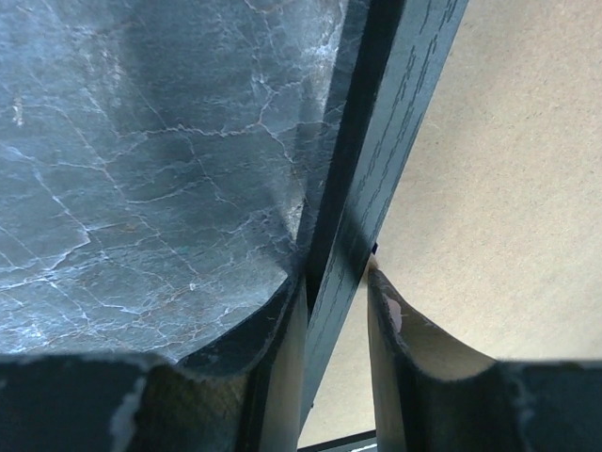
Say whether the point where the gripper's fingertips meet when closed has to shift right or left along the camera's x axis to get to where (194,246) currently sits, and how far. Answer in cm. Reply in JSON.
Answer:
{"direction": "left", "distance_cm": 4.7}

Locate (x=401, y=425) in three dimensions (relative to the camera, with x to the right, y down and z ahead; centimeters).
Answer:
(1.6, 3.2, 6.4)

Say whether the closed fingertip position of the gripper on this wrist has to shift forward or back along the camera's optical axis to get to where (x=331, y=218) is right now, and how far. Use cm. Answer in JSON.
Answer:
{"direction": "back", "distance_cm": 2.1}

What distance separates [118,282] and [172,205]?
0.04 meters

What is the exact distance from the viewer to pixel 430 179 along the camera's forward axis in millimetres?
123

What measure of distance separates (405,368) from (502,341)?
196 mm

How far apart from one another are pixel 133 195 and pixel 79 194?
0.01 meters

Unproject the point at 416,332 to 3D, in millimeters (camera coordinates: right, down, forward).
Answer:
(25, 23, 85)

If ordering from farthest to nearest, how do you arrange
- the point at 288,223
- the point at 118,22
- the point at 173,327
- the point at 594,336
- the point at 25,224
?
the point at 594,336
the point at 173,327
the point at 288,223
the point at 25,224
the point at 118,22

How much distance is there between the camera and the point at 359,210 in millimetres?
122

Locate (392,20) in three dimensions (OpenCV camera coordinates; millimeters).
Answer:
(21, -46, 89)

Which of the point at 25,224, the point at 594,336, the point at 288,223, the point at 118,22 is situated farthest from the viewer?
the point at 594,336

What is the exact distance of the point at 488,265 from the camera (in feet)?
0.54

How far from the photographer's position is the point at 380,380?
0.09m

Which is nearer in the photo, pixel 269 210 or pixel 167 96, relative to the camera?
pixel 167 96

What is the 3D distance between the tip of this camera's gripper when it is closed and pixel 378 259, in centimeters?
1.7

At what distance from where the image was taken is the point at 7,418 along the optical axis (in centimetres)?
3.3

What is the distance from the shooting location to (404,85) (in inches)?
3.81

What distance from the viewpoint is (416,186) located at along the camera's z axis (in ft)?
0.41

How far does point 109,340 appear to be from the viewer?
0.506ft

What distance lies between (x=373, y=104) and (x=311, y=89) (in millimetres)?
16

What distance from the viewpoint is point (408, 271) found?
154 mm

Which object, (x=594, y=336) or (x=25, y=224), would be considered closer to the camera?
(x=25, y=224)

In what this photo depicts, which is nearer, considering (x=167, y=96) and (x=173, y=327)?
(x=167, y=96)

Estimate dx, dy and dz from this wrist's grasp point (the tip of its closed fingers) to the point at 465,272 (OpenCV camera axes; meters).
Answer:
(0.055, 0.000, 0.015)

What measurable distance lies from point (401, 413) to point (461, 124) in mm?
80

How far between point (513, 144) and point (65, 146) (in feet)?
0.40
